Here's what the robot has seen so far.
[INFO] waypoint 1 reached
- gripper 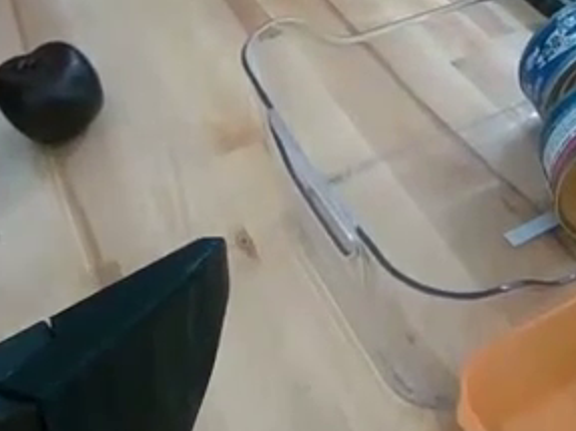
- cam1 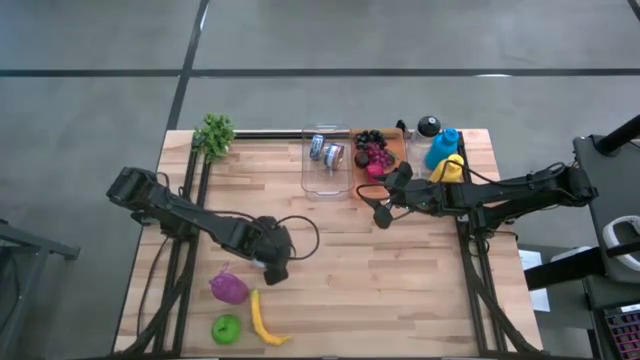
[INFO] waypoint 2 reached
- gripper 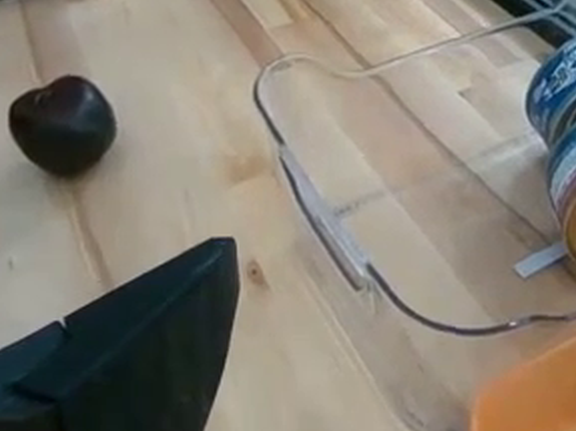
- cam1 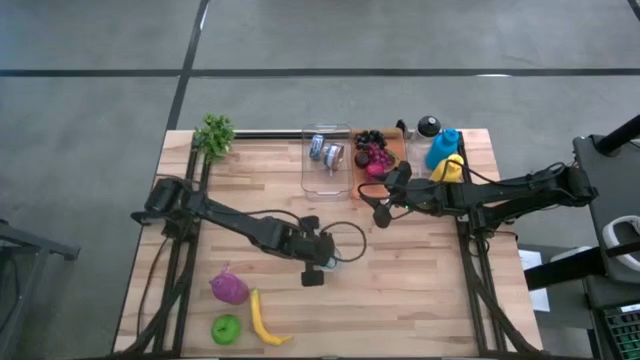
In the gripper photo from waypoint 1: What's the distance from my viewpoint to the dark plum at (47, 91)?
37.8 centimetres.
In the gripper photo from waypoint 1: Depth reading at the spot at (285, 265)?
33.9 centimetres.
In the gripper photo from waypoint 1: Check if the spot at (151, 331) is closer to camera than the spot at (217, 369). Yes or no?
Yes.
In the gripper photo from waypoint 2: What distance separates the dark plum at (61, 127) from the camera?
38.6 centimetres.
